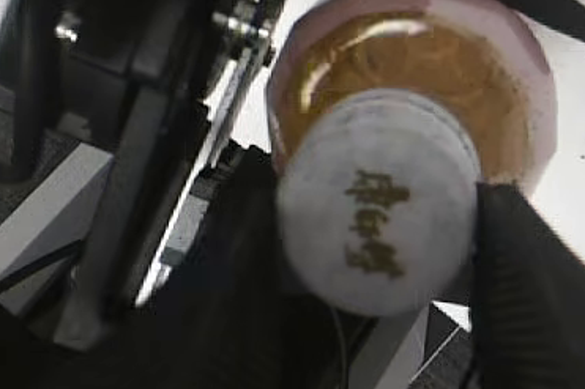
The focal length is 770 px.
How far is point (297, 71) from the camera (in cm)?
15.1
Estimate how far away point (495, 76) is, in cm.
14.8
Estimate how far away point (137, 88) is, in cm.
14.7
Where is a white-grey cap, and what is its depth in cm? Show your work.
Pixel: (377, 199)
Edge pixels: (364, 314), (390, 91)
Size in the image = sqrt((390 - 364)**2 + (314 - 91)**2) = 225 px
Actual size ~ 3.3 cm
Depth = focal length * actual size / size in the image = 770 * 3.3 / 225 = 11.3 cm
